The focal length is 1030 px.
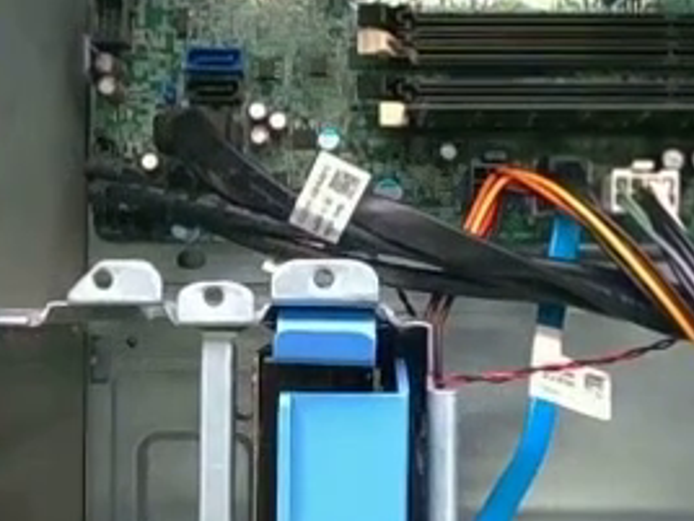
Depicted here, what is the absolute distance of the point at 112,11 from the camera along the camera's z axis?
1.006 feet

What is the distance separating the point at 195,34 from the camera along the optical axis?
311 millimetres

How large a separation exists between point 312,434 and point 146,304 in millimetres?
35

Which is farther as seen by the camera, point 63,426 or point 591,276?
point 63,426

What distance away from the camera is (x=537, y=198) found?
278 mm

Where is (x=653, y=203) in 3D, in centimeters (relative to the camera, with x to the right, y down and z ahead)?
(8.1, -1.5, 27.4)

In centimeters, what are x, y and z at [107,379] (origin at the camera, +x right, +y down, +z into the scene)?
(-7.6, 3.8, 32.4)

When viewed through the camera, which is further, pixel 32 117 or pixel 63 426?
pixel 63 426

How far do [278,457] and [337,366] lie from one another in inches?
0.71

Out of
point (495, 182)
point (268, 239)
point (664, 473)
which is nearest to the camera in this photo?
point (268, 239)

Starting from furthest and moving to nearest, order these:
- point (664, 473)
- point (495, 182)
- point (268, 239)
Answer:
point (664, 473) → point (495, 182) → point (268, 239)

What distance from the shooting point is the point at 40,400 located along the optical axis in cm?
27.4

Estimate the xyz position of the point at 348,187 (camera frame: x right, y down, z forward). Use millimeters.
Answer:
(0, -17, 237)

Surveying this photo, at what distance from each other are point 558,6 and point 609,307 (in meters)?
0.103

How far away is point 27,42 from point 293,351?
0.133 metres

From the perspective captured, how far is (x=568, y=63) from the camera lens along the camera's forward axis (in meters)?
0.300

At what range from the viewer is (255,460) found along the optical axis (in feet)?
0.566

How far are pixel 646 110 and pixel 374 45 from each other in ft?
0.253

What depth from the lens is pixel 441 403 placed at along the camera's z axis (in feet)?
0.583

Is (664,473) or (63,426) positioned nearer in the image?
(63,426)

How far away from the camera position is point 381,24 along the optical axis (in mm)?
294

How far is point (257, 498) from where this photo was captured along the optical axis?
0.172m

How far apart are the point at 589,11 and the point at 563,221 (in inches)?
2.99
